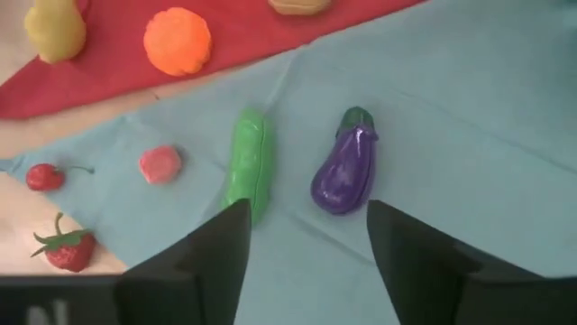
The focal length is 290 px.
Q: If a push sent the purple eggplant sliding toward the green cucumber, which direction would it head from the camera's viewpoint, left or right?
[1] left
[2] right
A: 1
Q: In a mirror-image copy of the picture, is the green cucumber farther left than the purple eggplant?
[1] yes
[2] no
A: 2
